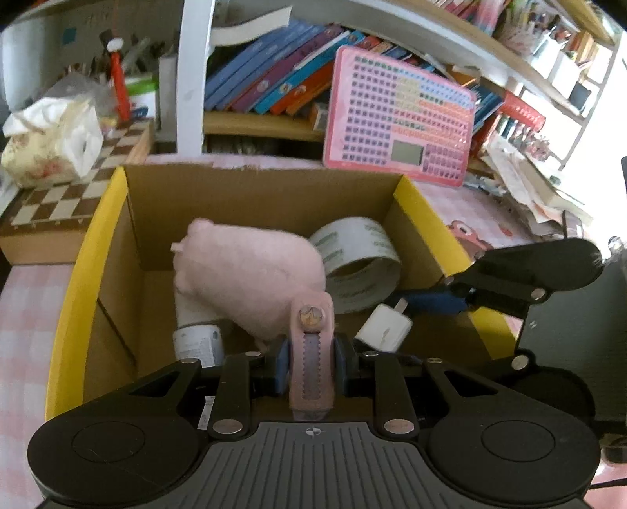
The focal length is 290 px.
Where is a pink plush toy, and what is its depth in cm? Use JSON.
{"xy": [251, 270], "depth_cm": 17.7}
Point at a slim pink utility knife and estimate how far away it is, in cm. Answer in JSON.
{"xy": [312, 345], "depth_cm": 13.3}
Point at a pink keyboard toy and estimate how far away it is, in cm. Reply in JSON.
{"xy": [400, 118], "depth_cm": 44.7}
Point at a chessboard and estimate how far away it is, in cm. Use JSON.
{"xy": [78, 192], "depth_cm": 23.3}
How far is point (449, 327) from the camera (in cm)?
19.1
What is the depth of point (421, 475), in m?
0.043
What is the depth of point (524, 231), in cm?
52.1
